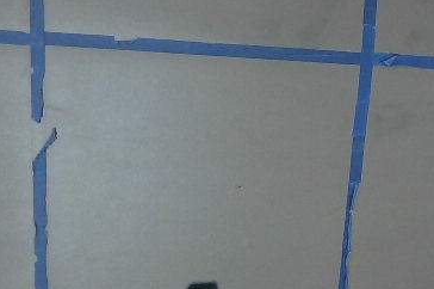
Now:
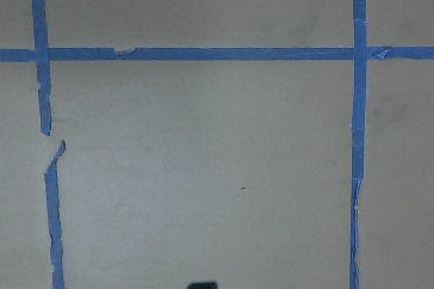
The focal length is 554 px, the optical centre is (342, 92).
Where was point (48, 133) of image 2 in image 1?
[39, 120]
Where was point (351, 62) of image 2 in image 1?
[357, 67]
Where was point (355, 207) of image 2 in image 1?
[351, 211]
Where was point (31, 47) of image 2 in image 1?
[26, 29]
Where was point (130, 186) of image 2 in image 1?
[122, 179]
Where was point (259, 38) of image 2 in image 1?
[266, 37]
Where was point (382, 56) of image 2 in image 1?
[388, 63]
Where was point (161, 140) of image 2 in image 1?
[158, 134]
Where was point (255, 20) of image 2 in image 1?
[263, 19]
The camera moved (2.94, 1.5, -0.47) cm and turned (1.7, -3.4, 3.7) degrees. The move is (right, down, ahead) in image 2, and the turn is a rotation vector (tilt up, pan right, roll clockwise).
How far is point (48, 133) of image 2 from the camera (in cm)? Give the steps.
Match in image 1: (39, 120)
Lens distortion: small
Without the rotation = (39, 120) rotated by (-1.7, 3.4, -3.7) degrees = (83, 153)
Shift in x = 83 − 48 = 35 px
Pixels from centre = 83 − 342 = -259 px
Depth = (focal length × move right − pixels from centre × move ahead) / shift = (554 × 2.94 − (-259) × (-0.47)) / 35 = (1628.76 − 121.73) / 35 = 1507.03 / 35 = 43.1 cm
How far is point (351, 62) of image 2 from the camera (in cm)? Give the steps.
Match in image 1: (357, 67)
Lens distortion: small
Without the rotation = (357, 67) rotated by (-1.7, 3.4, -3.7) degrees = (389, 81)
Shift in x = 389 − 351 = 38 px
Pixels from centre = 389 − 342 = 47 px
Depth = (focal length × move right − pixels from centre × move ahead) / shift = (554 × 2.94 − 47 × (-0.47)) / 38 = (1628.76 − (-22.09)) / 38 = 1650.85 / 38 = 43.4 cm
